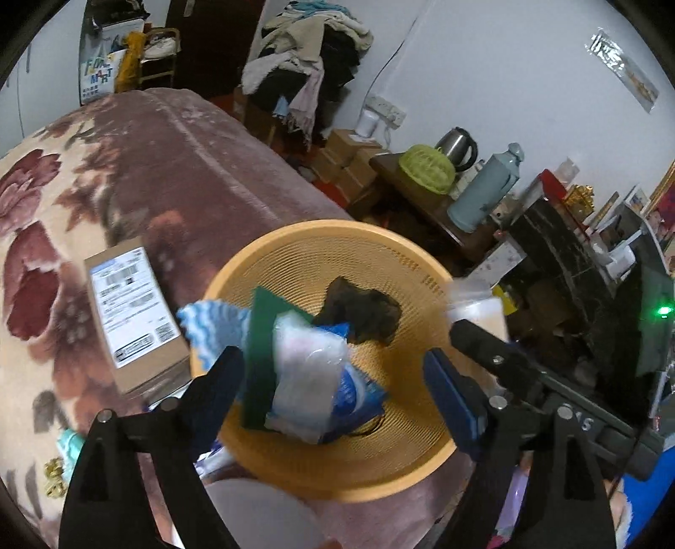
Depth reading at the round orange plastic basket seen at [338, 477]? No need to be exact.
17 centimetres

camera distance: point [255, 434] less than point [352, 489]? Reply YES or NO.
NO

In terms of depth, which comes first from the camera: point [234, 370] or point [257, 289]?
point [234, 370]

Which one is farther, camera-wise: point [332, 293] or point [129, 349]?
point [332, 293]

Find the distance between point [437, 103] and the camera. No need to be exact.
101 centimetres

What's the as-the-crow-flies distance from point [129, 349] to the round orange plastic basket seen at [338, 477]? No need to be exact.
22 centimetres

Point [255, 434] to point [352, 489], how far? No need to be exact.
9 centimetres

